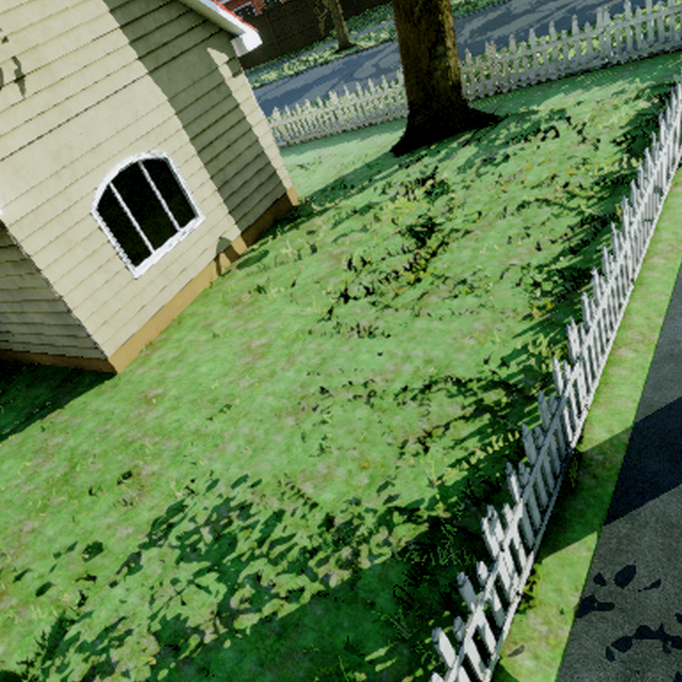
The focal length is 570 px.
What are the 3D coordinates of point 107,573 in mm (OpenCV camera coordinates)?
(-2593, 2578, 5929)

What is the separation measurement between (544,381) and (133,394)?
6166mm

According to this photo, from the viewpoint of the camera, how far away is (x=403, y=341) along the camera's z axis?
24.2 ft

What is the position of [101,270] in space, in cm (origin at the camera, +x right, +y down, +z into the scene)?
(-400, -114, 939)

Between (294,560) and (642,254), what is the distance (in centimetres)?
526

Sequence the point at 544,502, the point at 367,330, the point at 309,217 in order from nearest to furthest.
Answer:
the point at 544,502 < the point at 367,330 < the point at 309,217

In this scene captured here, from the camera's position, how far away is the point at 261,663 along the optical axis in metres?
4.44

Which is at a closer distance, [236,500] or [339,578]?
[339,578]

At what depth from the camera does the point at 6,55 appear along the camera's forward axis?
8.21 meters

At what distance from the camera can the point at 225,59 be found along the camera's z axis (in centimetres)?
1146

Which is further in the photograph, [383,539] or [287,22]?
[287,22]

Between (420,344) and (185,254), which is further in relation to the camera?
(185,254)

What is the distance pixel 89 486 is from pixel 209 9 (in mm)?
8754

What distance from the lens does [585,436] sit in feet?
17.3

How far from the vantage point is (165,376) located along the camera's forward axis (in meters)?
8.94

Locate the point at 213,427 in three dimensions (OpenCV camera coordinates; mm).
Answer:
(-1701, 1172, 7346)

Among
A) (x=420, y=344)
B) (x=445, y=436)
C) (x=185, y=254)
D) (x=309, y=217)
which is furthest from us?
(x=309, y=217)

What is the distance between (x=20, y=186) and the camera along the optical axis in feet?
27.4

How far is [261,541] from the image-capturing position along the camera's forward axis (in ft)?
18.0

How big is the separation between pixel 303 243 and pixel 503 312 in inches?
191

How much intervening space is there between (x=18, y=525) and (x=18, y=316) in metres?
4.45

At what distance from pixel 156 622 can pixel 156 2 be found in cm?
1001

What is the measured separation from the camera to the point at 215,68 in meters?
11.2
